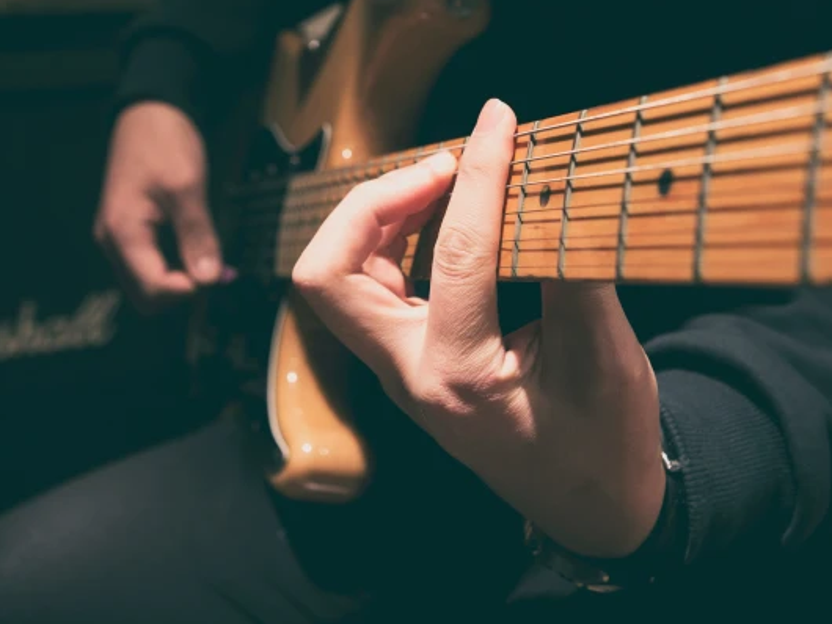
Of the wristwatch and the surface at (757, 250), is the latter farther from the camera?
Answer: No.
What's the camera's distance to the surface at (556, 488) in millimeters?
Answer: Around 383 mm.
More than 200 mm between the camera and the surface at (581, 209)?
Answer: Yes.
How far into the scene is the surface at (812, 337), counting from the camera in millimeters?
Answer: Around 414 mm.
